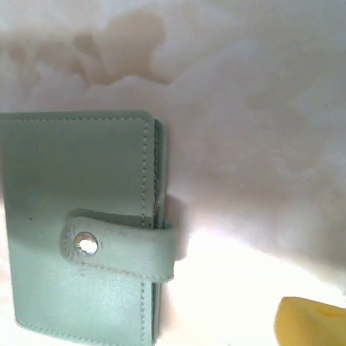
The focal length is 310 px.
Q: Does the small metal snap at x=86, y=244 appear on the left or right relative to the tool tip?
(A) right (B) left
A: B
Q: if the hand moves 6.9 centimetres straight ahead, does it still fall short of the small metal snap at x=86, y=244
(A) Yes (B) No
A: B
